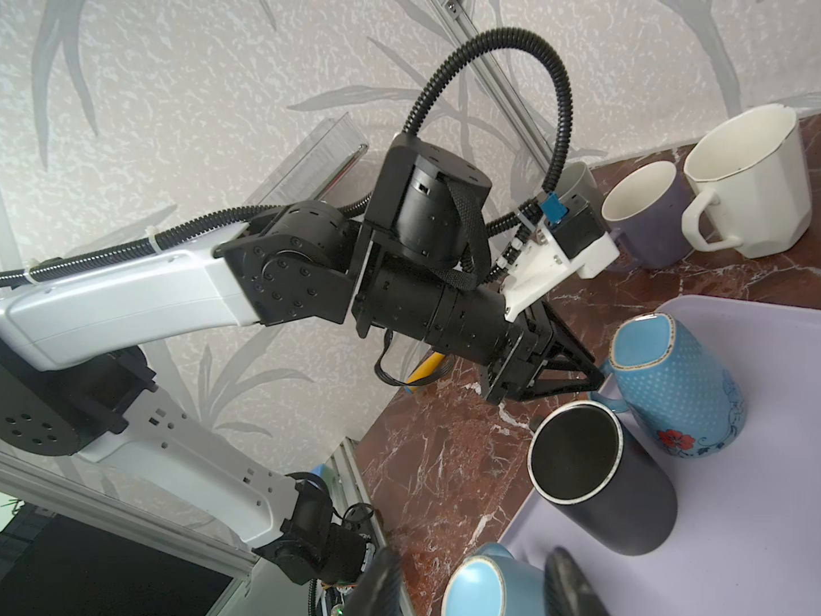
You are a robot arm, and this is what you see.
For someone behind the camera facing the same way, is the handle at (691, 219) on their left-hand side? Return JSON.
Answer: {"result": "no"}
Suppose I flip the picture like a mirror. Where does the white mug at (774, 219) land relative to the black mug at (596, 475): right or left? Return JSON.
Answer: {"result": "left"}
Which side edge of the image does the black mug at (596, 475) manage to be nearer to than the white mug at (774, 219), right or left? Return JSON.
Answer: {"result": "left"}
